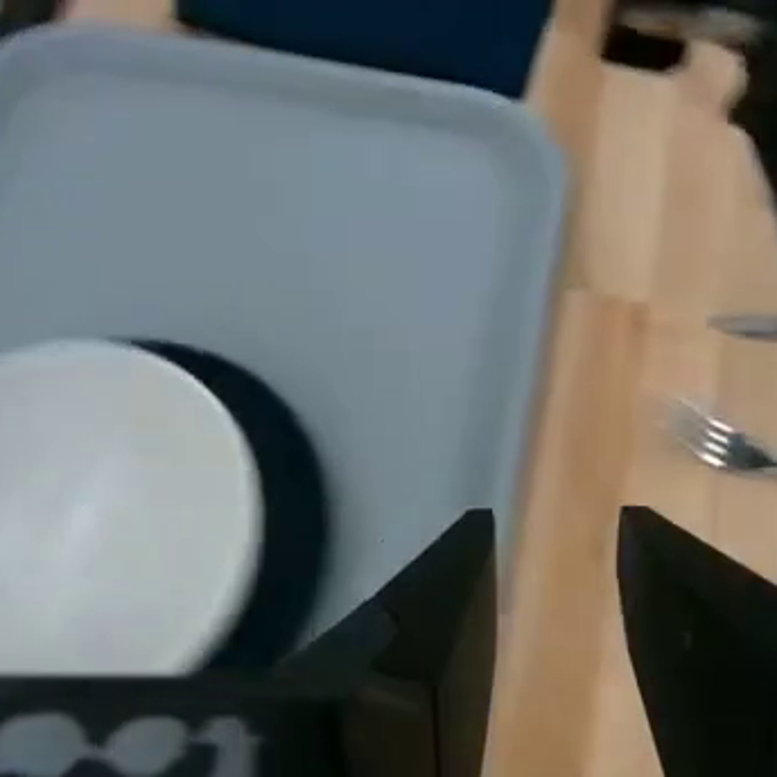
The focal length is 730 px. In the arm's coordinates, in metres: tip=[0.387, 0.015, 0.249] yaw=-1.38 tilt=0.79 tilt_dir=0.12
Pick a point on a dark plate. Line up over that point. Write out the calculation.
Dark plate: pixel (285, 486)
Spot straight below the gripper: (484, 687)
Gap right in the picture ≈ -0.095 m
Gap up in the picture ≈ 0.086 m
Picture right, in the arm's axes = (cos(yaw), sin(yaw)) = (cos(-1.38), sin(-1.38)) = (0.190, -0.982)
Picture up, in the arm's axes = (-sin(yaw), cos(yaw)) = (0.982, 0.190)
Move = gap right * picture right + gap up * picture up = -0.095 * (0.190, -0.982) + 0.086 * (0.982, 0.190) = (0.066, 0.110) m
Target = tip + move = (0.387, 0.015) + (0.066, 0.110) = (0.453, 0.125) m
Length of the move = sqrt(0.066^2 + 0.110^2) = 0.128 m
Lined up to begin with (within 0.02 m)? 0.128 >= 0.02, so no
